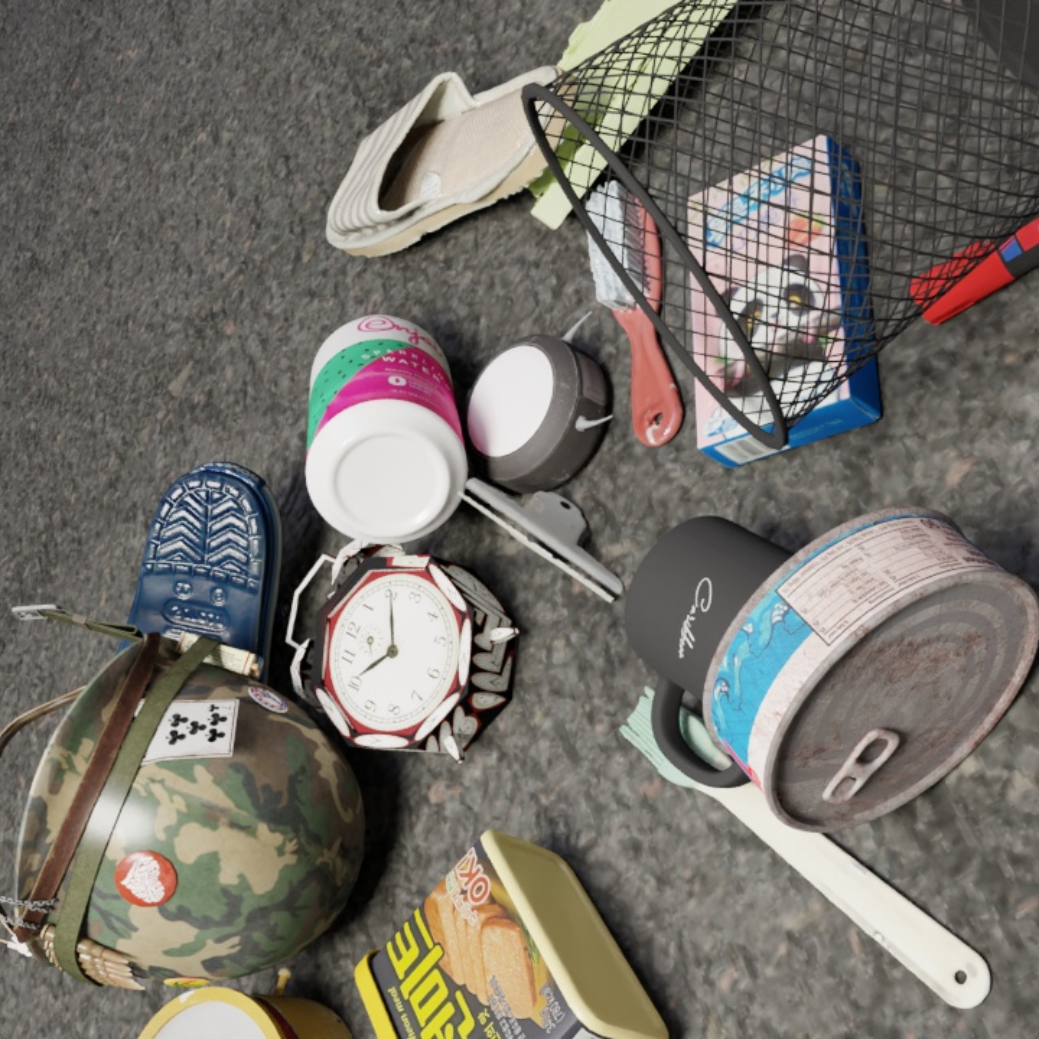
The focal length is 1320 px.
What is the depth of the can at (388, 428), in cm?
78.6
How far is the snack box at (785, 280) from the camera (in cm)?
67.1
